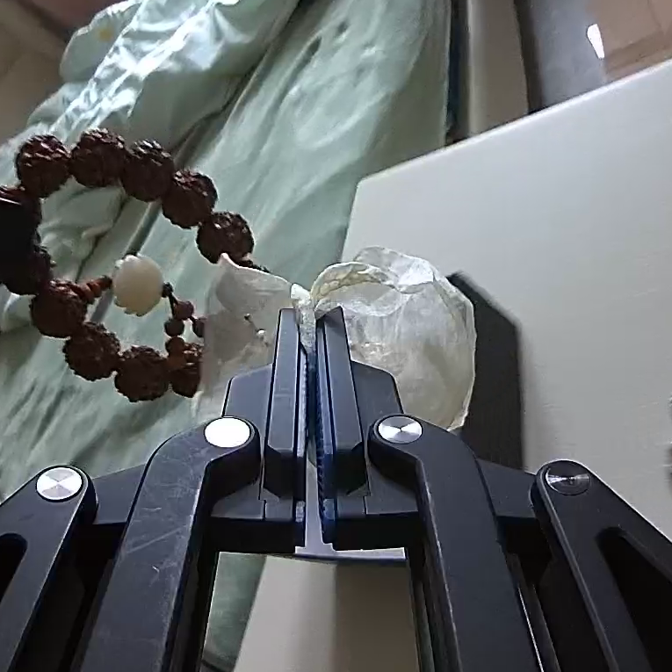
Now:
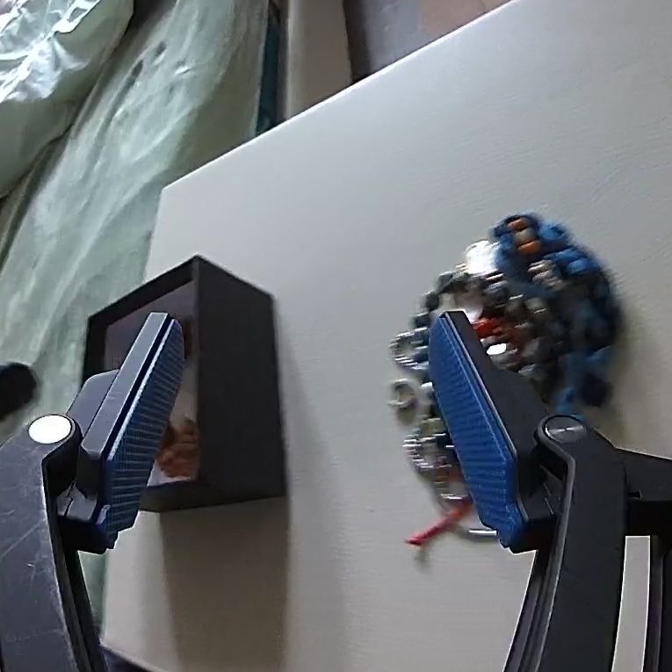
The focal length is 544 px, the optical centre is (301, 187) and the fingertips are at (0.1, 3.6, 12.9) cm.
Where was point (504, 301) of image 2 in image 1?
out of view
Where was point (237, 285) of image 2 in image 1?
[488, 311]
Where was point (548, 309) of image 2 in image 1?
out of view
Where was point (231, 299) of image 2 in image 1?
[486, 325]
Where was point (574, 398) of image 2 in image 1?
out of view
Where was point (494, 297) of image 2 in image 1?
out of view
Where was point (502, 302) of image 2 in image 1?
out of view
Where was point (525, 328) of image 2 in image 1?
out of view
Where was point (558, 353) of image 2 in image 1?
out of view
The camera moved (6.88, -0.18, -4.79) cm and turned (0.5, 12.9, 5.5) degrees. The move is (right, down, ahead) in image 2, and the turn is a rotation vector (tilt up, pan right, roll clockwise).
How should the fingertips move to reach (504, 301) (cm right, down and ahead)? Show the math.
Match in image 1: out of view, so can't triangulate
Depth by eye ≈ 19.3 cm
Right of the camera ≈ 7.7 cm
Down from the camera ≈ 4.3 cm
From the fingertips = (right, down, depth) - fingertips = (7.7, 4.3, 19.3) - (0.1, 3.6, 12.9) = (7.6, 0.7, 6.4) cm
Between the fingers? no
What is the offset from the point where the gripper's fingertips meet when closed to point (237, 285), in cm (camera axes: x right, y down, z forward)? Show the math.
Match in image 1: (488, 311)
Lens distortion: too large to triangulate
Depth by eye ≈ 27.9 cm
Right of the camera = (x - centre x) × depth / focal length = (237 - 301) × 27.9 / 544 = -3.3 cm
Down from the camera = (y - centre y) × depth / focal length = (285 - 187) × 27.9 / 544 = 5.0 cm
From the fingertips = (right, down, depth) - fingertips = (-3.3, 5.0, 27.9) - (0.1, 3.6, 12.9) = (-3.4, 1.4, 15.0) cm
Between the fingers? no
